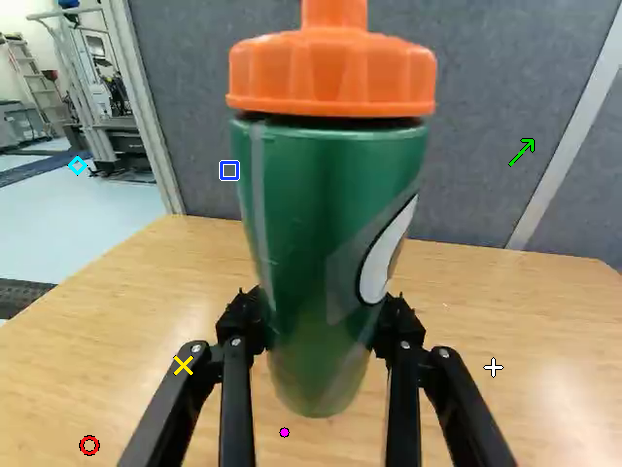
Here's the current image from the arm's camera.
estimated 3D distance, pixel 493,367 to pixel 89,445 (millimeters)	455
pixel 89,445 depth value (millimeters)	212
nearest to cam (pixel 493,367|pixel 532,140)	pixel 493,367
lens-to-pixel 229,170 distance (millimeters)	546
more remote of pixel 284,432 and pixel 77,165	pixel 77,165
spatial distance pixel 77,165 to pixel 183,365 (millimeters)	4671
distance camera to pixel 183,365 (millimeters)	109
